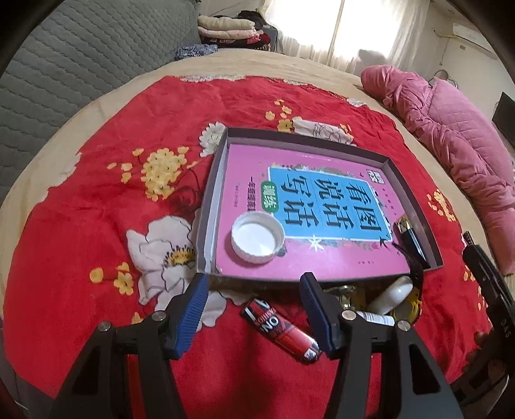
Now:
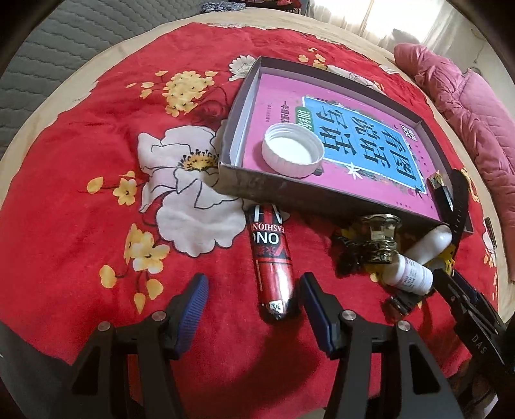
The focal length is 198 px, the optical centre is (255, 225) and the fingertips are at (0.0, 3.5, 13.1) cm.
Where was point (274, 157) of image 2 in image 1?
[241, 252]
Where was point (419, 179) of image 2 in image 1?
[384, 227]
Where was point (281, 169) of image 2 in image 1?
[248, 259]
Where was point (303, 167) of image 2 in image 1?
[266, 256]
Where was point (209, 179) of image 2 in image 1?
[190, 271]
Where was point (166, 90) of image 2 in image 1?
[144, 173]
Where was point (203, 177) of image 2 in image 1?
[185, 271]
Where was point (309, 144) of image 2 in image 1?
[272, 228]
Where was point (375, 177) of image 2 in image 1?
[337, 243]
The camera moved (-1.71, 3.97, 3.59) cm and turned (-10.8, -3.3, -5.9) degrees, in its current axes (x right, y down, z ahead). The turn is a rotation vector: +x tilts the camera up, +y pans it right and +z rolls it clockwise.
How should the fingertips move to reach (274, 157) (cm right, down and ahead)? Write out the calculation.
Same point in image 1: (241, 252)
Lens distortion: small
Without the rotation = (241, 252) rotated by (10.8, 3.3, 5.9) degrees = (252, 214)
Parallax in y = 214 - 157 = 57 px
Pixels from centre = 214 - 225 = -11 px
Depth = (focal length * move down - pixels from centre * move ahead) / parallax = (198 * 3.97 - (-11) * 3.59) / 57 = (786.06 - (-39.49)) / 57 = 825.55 / 57 = 14.5 cm
Right of the camera: about 1.5 cm
Down from the camera: about -5.2 cm
From the fingertips = (right, down, depth) - fingertips = (1.5, -5.2, 14.5) - (0.0, 3.5, 13.1) = (1.5, -8.7, 1.4) cm
Between the fingers? no
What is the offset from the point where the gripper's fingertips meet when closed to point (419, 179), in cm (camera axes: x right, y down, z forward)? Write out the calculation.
Same point in image 1: (384, 227)
Lens distortion: too large to triangulate
Depth by eye: about 18.4 cm
Right of the camera: about 21.0 cm
Down from the camera: about -5.9 cm
From the fingertips = (right, down, depth) - fingertips = (21.0, -5.9, 18.4) - (0.0, 3.5, 13.1) = (21.0, -9.4, 5.3) cm
Between the fingers? no
